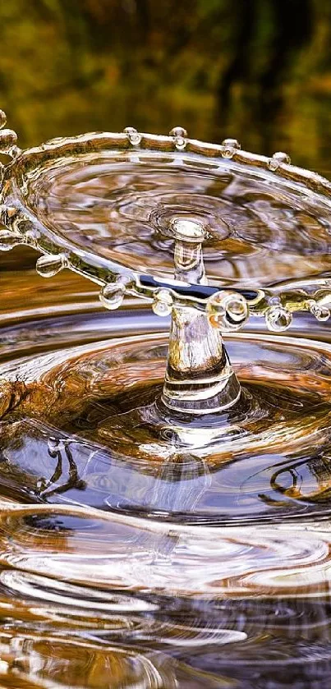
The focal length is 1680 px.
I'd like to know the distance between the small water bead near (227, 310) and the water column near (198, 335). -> 0.9 inches
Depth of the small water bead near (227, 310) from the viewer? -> 6.8 inches
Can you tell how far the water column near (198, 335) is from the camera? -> 7.8 inches
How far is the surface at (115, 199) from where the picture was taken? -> 8.1 inches
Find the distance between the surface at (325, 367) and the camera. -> 8.7 inches
